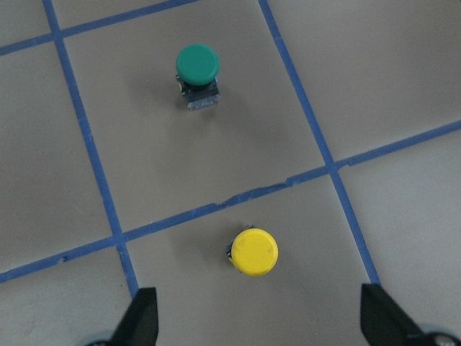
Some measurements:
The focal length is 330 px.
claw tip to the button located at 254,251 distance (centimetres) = 11.6
